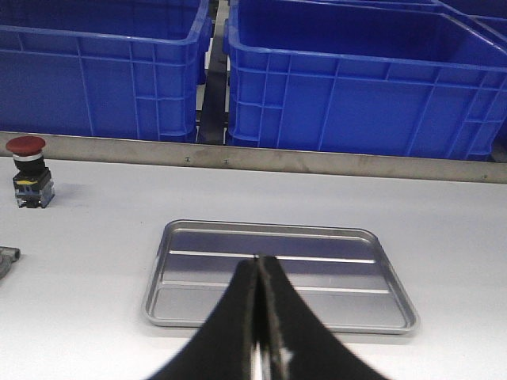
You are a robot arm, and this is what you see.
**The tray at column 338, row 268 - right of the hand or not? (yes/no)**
Yes

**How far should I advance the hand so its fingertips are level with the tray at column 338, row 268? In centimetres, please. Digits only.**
25

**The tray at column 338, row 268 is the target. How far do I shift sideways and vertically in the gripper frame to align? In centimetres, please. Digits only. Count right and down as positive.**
(9, 16)

